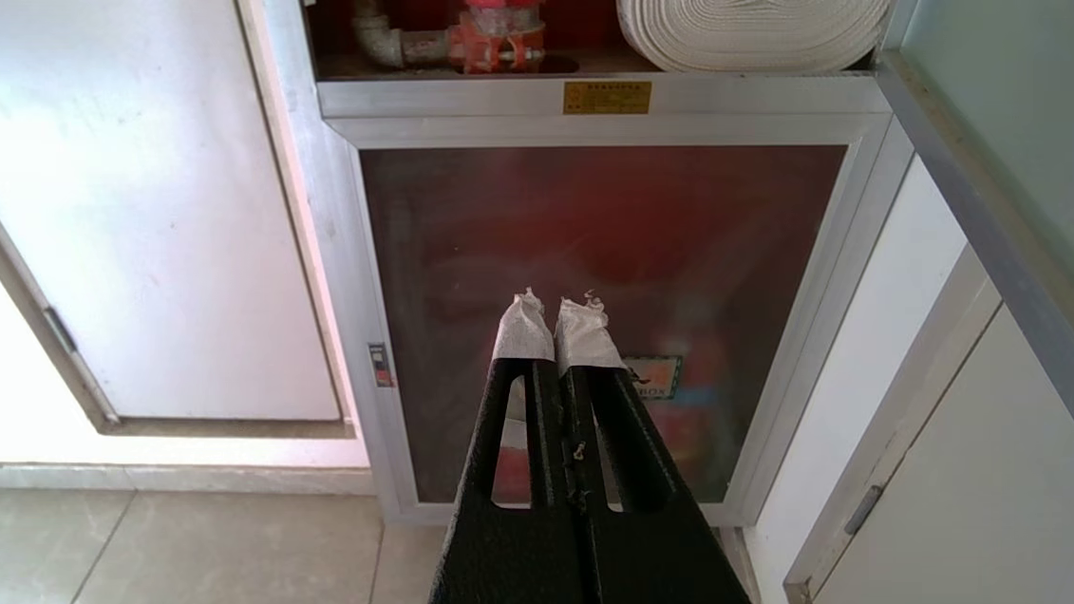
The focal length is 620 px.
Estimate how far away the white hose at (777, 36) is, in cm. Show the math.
True span ≈ 25.3 cm
Endpoints: (625, 36), (879, 36)
Apparent span = 879 - 625 = 254 px
Depth = focal length · true span / apparent span = 620 · 25.3 / 254 = 61.8 cm
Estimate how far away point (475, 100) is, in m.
0.648
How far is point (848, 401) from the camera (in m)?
0.794
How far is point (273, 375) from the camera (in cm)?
122.9
